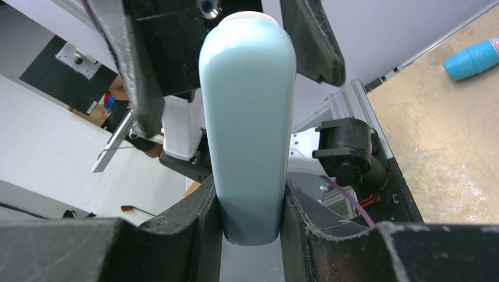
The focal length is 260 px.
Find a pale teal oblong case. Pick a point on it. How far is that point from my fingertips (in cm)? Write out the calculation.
Where the fingertips would meet: pixel (250, 189), depth ≈ 14.8 cm
Pale teal oblong case: pixel (246, 56), depth ≈ 6.7 cm
Ahead = object depth - fingertip depth = 6.7 - 14.8 = -8.1 cm
Right of the fingertips ≈ 0.0 cm
Down from the fingertips ≈ -4.9 cm
Straight-line distance = √(ahead² + right² + down²) = √((-8.1)² + 0.0² + (-4.9)²) = 9.5 cm
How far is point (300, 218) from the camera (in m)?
0.079
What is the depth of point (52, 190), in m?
2.181
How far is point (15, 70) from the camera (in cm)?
232.5
